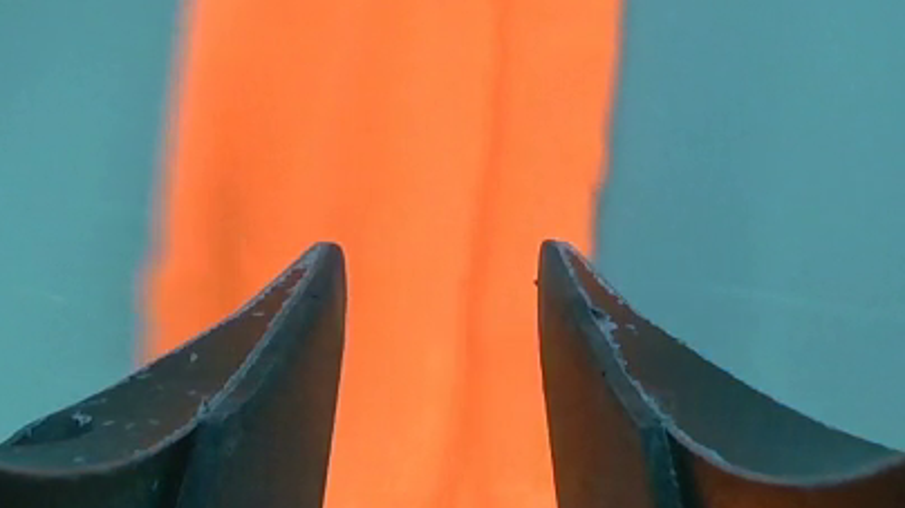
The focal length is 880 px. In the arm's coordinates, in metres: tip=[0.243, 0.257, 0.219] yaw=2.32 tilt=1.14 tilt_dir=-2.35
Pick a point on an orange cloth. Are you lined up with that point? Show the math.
Orange cloth: pixel (399, 68)
Where the gripper would land if it went straight down: (491, 329)
Error right in the picture ≈ -0.037 m
Error up in the picture ≈ 0.107 m
Picture right, in the arm's axes = (cos(yaw), sin(yaw)) = (cos(2.32), sin(2.32)) = (-0.681, 0.732)
Picture up, in the arm's axes = (-sin(yaw), cos(yaw)) = (-0.732, -0.681)
Move = error right × picture right + error up × picture up = -0.037 × (-0.681, 0.732) + 0.107 × (-0.732, -0.681) = (-0.053, -0.100) m
Target = tip + move = (0.243, 0.257) + (-0.053, -0.100) = (0.190, 0.157) m
Length of the move = √((-0.053)² + (-0.100)²) = 0.113 m
Lined up (within 0.02 m)? 0.113 ≥ 0.02, so no
